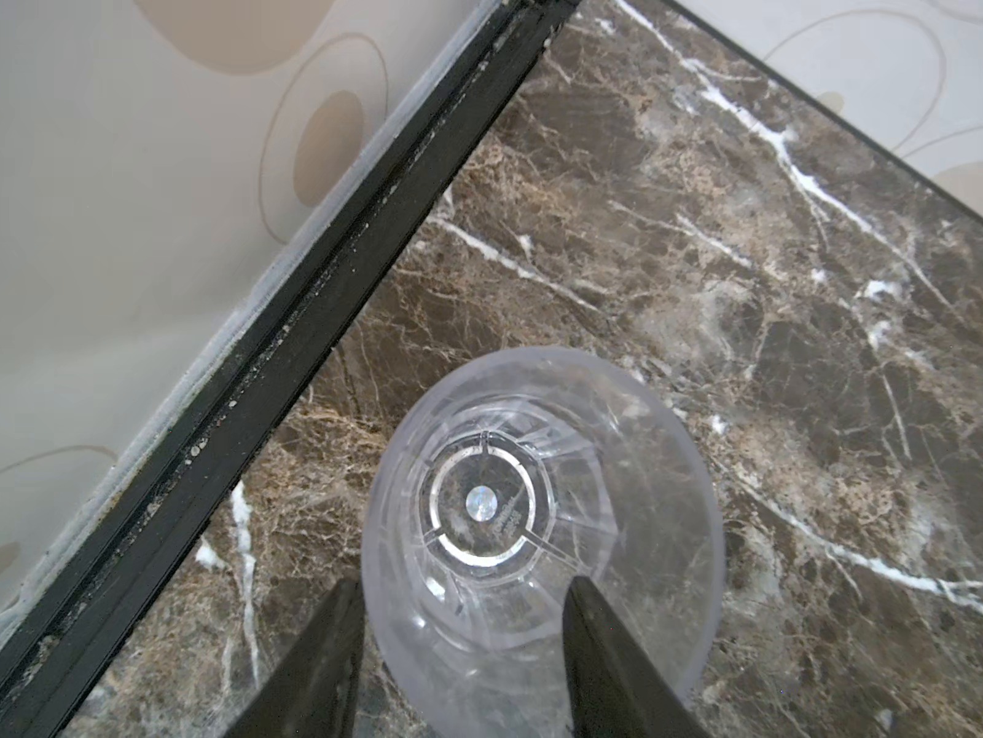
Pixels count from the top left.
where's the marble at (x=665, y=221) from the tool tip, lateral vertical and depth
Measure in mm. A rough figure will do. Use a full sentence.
Your fingertips get to the marble at (x=665, y=221) if you move the hand 111 mm right, 55 mm up and 168 mm forward.
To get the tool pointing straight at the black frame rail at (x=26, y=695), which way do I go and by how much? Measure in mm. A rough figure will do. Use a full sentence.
The gripper is lined up with the black frame rail at (x=26, y=695) once it moves 193 mm left and 117 mm down.
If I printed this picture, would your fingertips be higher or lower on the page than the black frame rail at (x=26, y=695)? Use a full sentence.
In the picture, the fingertips appear higher than the black frame rail at (x=26, y=695).
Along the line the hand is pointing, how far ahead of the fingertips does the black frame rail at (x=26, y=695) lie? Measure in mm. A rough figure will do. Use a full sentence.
Counting only the direction the gripper points, the black frame rail at (x=26, y=695) is ahead of the jaw tips by 45 mm.
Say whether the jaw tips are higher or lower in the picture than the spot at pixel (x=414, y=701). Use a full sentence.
The jaw tips are higher in the picture.
